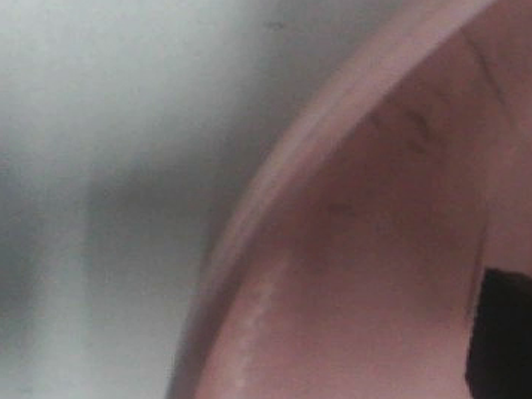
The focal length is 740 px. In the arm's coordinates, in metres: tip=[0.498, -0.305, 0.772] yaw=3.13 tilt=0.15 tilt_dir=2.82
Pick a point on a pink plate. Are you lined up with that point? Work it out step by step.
Pink plate: pixel (504, 130)
Where the gripper would land: (209, 315)
Error right in the image ~ 0.047 m
Error up in the image ~ 0.031 m
Image right, in the arm's axes = (cos(yaw), sin(yaw)) = (cos(3.13), sin(3.13)) = (-1.000, 0.012)
Image up, in the arm's axes = (-sin(yaw), cos(yaw)) = (-0.012, -1.000)
Move = error right * image right + error up * image up = 0.047 * (-1.000, 0.012) + 0.031 * (-0.012, -1.000) = (-0.047, -0.030) m
Goal = tip + move = (0.498, -0.305) + (-0.047, -0.030) = (0.451, -0.335) m
Distance to move = sqrt((-0.047)**2 + (-0.030)**2) = 0.056 m
Lined up (within 0.02 m)? 0.056 >= 0.02, so no
